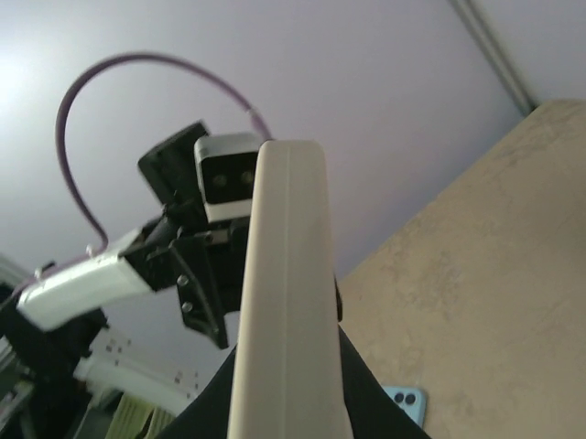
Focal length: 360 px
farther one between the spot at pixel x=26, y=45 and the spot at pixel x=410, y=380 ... the spot at pixel x=26, y=45
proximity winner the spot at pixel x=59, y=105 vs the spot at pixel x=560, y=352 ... the spot at pixel x=560, y=352
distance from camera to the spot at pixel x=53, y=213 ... 29 in
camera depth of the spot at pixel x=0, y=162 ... 27 in
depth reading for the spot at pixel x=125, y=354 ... 19 in
